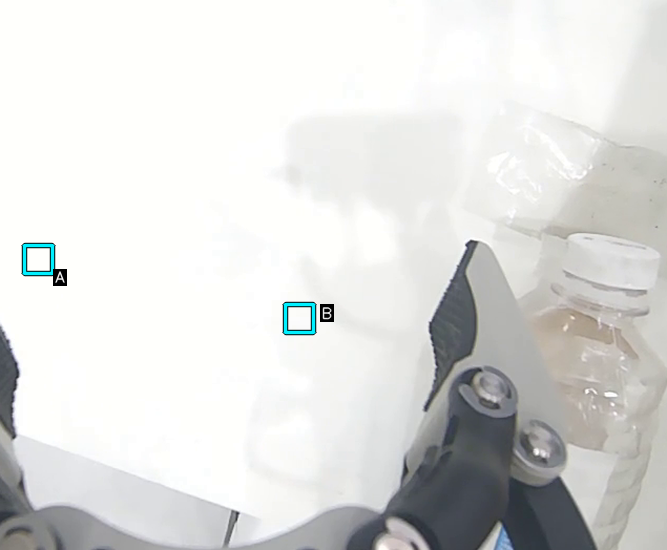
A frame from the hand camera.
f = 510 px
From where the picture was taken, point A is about 23.2 centimeters away.
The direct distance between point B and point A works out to 13.7 centimeters.
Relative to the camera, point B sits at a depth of 24.7 centimeters.
